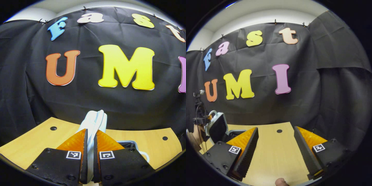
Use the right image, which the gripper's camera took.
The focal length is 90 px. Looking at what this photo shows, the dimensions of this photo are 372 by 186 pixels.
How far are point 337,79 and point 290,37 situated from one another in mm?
678

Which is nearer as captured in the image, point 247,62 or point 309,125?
point 247,62

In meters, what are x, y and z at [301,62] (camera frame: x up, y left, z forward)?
(0.356, -0.236, 0.802)

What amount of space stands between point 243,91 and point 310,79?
27.64 inches

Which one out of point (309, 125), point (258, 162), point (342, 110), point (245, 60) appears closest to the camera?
point (258, 162)

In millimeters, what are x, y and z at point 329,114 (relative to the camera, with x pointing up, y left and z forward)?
(-257, -574, 806)

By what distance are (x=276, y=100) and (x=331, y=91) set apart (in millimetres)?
592

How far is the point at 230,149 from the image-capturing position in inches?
2.36

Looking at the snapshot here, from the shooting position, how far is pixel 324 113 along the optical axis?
878 mm

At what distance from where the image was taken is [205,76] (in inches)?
29.70

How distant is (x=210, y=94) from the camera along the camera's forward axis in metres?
0.804

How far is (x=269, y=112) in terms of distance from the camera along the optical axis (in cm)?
86.0

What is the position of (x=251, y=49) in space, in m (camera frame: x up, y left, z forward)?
(0.517, 0.274, 0.742)

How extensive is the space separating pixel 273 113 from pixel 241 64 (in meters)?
0.670

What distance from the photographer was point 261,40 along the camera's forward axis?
0.722 metres

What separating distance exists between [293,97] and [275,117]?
304 millimetres

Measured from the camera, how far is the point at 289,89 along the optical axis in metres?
0.811

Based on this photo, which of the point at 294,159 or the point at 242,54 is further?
the point at 242,54

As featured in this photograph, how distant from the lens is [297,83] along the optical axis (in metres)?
0.838

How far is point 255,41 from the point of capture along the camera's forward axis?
28.21 inches

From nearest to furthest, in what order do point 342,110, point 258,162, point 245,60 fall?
point 258,162, point 342,110, point 245,60

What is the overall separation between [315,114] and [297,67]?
637 millimetres
